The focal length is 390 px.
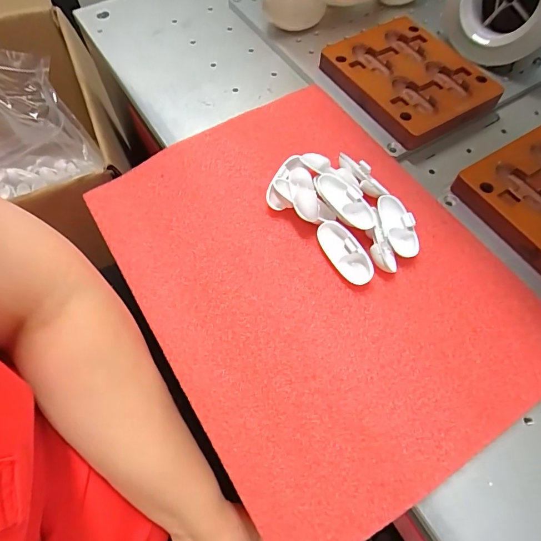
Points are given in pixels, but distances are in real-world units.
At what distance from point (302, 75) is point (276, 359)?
32.2 centimetres

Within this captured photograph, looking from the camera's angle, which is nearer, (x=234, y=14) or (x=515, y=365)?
(x=515, y=365)

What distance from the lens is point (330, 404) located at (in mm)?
264

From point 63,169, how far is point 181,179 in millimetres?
371

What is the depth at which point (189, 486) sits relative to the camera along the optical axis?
0.278 metres

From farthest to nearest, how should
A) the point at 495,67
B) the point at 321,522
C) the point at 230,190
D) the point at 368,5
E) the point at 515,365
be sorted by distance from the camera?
1. the point at 368,5
2. the point at 495,67
3. the point at 230,190
4. the point at 515,365
5. the point at 321,522

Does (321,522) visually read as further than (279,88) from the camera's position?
No

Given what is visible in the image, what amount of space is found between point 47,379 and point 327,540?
7.84 inches

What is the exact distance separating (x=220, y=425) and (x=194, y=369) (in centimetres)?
4.4

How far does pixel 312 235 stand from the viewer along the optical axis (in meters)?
0.322

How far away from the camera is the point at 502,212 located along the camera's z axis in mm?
318

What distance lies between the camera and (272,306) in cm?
29.6

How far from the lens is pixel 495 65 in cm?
41.9

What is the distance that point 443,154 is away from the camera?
0.382 m

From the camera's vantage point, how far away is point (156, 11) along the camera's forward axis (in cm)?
48.9

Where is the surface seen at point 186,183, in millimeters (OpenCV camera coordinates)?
(-76, -79, 352)

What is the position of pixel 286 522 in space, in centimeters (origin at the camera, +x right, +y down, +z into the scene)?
(1.0, 15.9, 24.4)

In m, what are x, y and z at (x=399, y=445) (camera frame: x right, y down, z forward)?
(0.083, 0.112, 0.250)

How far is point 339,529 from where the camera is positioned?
23.9 cm

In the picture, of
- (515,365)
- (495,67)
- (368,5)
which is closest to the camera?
(515,365)

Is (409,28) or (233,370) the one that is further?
(409,28)

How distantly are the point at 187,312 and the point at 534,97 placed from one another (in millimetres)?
426
